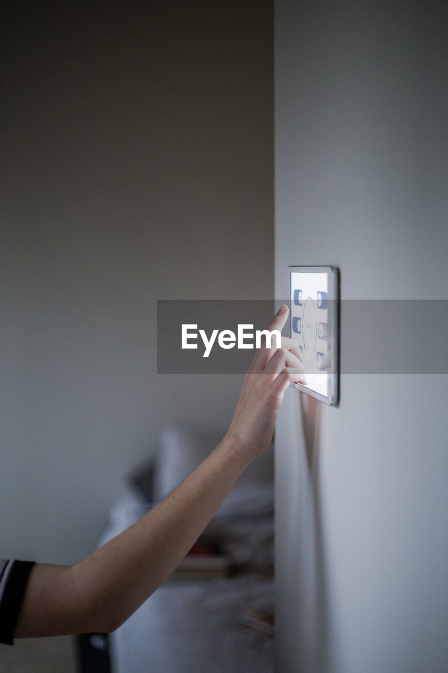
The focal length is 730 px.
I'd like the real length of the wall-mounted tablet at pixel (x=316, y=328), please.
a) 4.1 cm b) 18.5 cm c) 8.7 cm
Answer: b)
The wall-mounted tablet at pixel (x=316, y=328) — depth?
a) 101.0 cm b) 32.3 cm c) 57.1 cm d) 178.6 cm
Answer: a)
